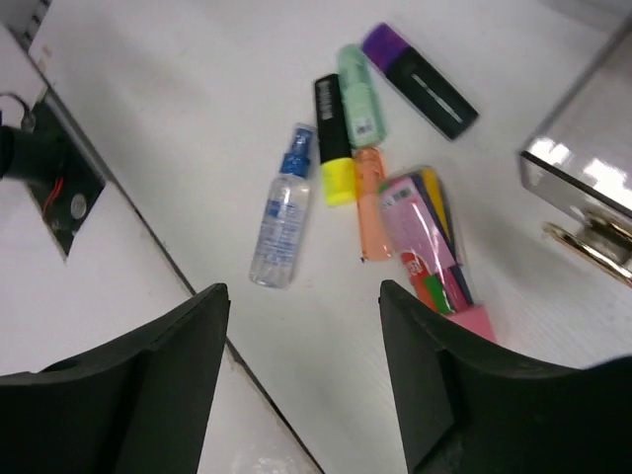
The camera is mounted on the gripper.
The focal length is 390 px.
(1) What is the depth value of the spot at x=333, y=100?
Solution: 30.6 cm
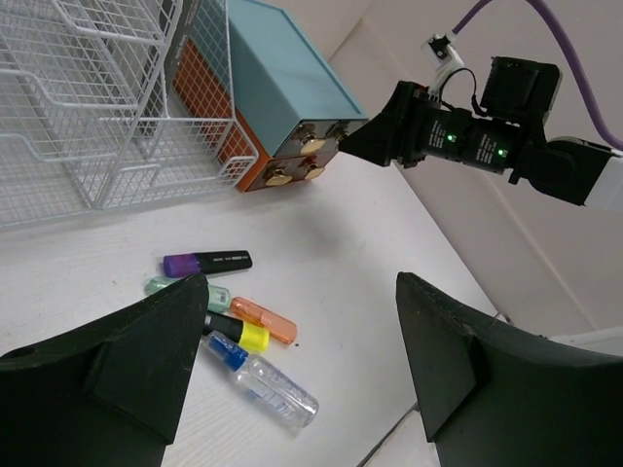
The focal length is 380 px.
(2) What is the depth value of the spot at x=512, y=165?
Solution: 40.9 cm
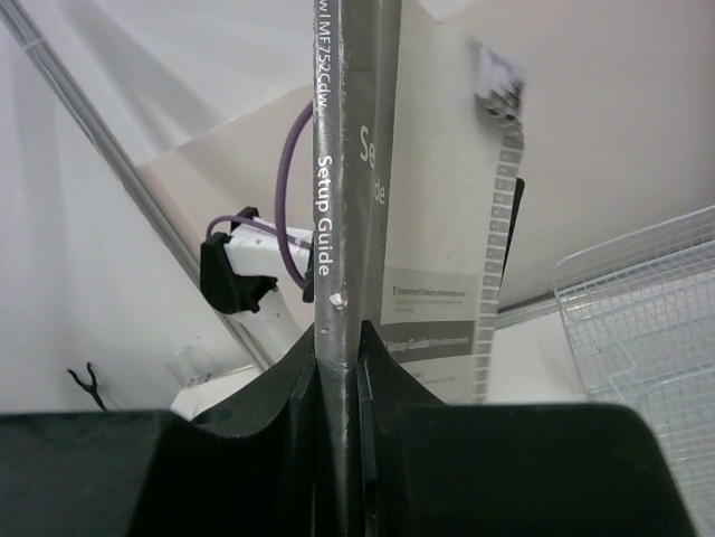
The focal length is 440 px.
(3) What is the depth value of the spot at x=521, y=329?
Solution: 83.0 cm
